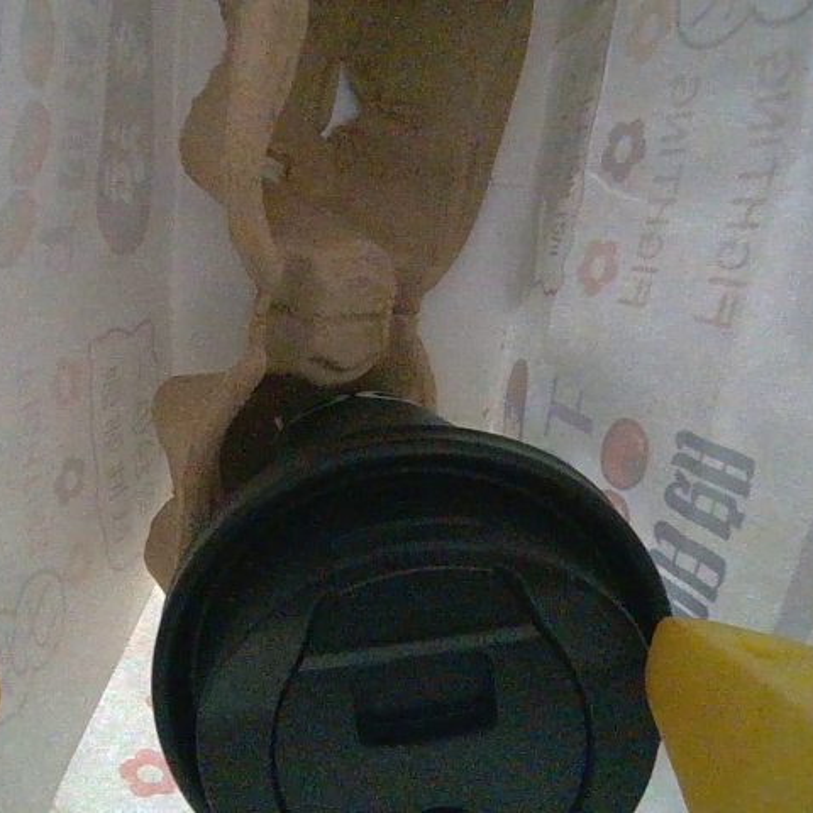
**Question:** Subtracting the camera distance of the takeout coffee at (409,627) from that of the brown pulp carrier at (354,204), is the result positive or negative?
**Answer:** positive

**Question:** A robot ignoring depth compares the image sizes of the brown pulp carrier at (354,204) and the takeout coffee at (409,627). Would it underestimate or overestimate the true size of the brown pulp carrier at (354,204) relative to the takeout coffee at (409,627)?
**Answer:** underestimate

